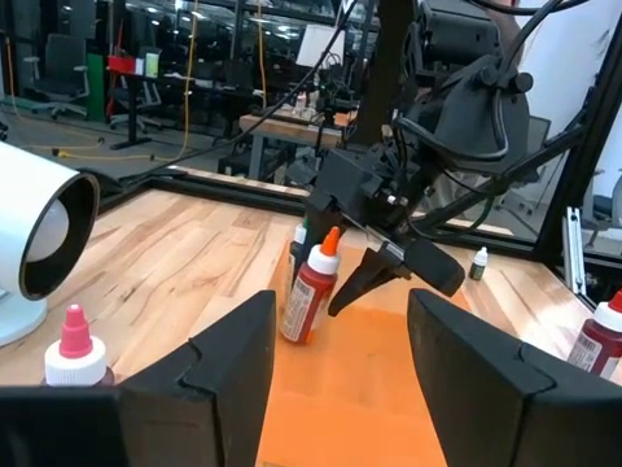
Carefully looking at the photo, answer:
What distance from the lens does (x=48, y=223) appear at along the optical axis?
1.048ft

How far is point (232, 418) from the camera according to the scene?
0.068 m

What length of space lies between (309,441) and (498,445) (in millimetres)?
264

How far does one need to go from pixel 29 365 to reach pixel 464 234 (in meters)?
0.664

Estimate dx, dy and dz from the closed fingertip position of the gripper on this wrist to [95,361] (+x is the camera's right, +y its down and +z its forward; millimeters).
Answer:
(-117, 44, 98)

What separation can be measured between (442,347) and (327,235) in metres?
0.312

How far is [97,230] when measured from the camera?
56.8 centimetres

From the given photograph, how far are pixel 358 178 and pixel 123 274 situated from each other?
302mm

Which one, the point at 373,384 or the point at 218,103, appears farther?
the point at 218,103

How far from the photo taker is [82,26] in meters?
3.796

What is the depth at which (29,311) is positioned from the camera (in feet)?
1.196

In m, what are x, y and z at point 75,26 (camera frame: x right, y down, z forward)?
(-2.145, -1.885, 3.793)

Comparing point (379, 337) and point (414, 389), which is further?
point (379, 337)

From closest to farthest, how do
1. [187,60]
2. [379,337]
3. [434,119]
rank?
1. [434,119]
2. [379,337]
3. [187,60]

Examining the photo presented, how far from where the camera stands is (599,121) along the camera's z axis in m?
0.662

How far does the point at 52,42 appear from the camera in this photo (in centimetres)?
381.9

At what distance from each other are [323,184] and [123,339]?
0.222 metres

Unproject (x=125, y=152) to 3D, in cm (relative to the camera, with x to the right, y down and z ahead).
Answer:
(-159.0, -69.2, 357.1)

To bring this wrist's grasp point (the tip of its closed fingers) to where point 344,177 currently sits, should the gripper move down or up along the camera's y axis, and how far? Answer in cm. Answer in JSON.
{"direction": "up", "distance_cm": 6.4}

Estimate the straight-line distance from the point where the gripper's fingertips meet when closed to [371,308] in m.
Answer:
0.397

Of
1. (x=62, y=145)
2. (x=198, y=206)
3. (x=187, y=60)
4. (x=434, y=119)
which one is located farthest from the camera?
(x=187, y=60)

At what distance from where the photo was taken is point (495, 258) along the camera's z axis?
2.418ft

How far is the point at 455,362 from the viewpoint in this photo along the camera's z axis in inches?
3.06

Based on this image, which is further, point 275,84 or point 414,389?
point 275,84

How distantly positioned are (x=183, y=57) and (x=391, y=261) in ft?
13.592

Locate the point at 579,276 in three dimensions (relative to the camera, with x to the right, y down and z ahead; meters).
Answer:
(0.424, 0.069, 0.659)

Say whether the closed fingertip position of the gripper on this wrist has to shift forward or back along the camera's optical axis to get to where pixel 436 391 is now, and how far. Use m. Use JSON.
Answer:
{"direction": "back", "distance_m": 0.022}
